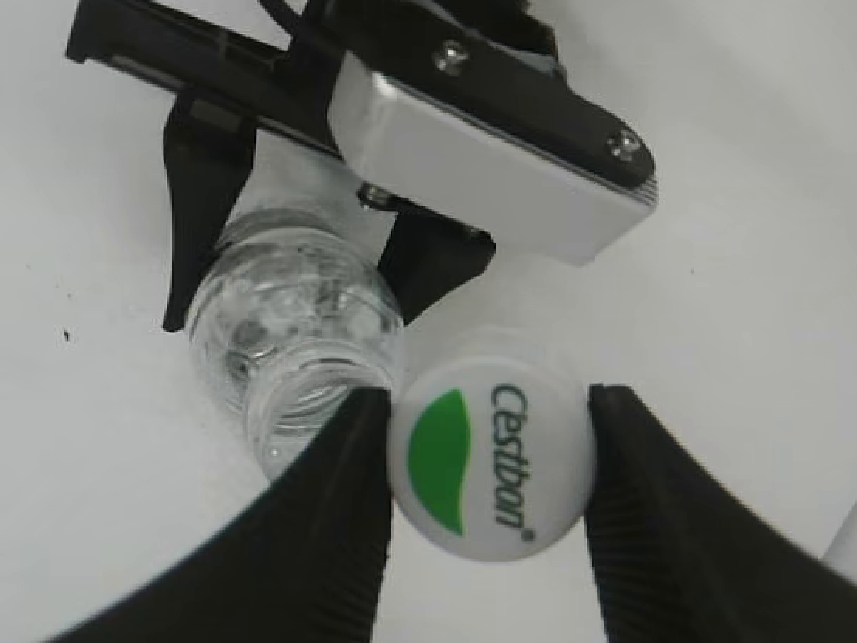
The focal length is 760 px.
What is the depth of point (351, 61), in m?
0.143
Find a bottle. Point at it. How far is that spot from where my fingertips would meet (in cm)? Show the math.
Where the fingertips would meet: pixel (492, 448), depth ≈ 12.1 cm
Bottle: pixel (295, 324), depth ≈ 18.8 cm
Ahead = object depth - fingertip depth = 18.8 - 12.1 = 6.7 cm
Right of the fingertips ≈ -4.9 cm
Down from the fingertips ≈ -1.7 cm
Distance = √(ahead² + right² + down²) = √(6.7² + (-4.9)² + (-1.7)²) = 8.5 cm
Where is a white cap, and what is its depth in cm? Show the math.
Pixel: (490, 429)
Edges: (421, 374), (569, 529)
Span in the image = √((569 - 421)² + (529 - 374)²) = 214 px
Real span ≈ 2.8 cm
Distance from the camera = focal length × real span / span in the image = 760 × 2.8 / 214 = 9.9 cm
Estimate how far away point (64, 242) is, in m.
0.278
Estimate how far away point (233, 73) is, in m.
0.204
